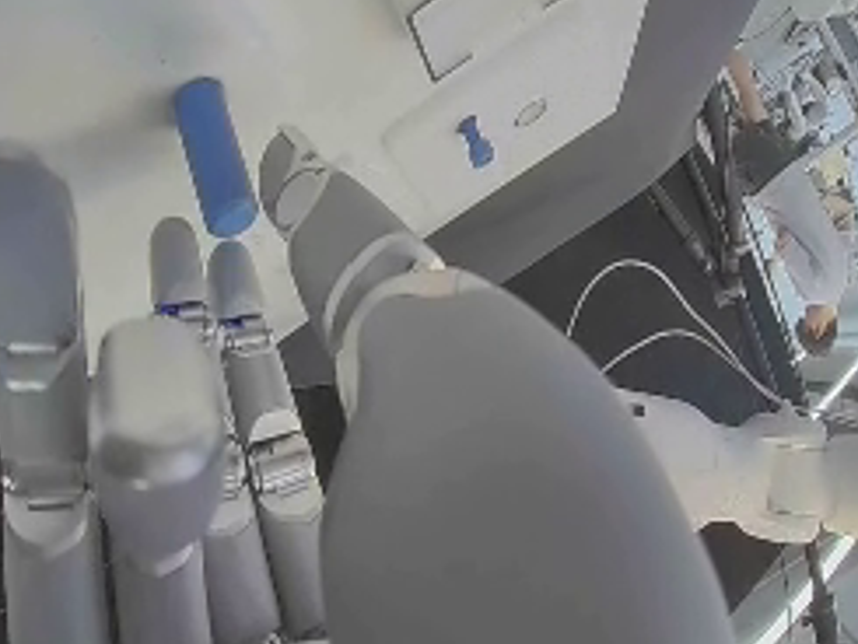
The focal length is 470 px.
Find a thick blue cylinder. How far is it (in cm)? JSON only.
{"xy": [225, 190], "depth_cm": 12.1}
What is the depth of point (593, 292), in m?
0.699
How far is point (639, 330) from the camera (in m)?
0.678
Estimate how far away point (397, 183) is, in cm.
25.7
